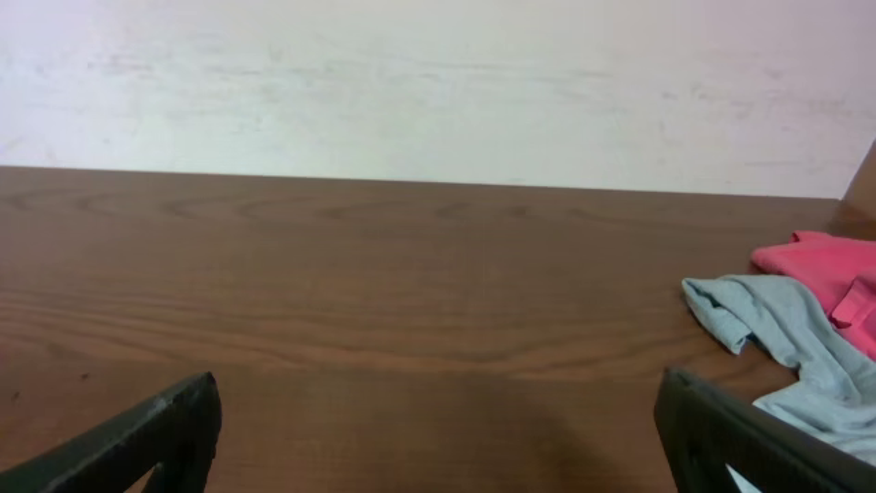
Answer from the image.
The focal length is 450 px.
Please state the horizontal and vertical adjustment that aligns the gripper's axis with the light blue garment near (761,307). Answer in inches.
10.3 to the right and 4.7 down
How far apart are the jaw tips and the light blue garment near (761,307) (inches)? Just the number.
14.5
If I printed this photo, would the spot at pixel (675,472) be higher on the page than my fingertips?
no
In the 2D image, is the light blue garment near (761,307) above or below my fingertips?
above
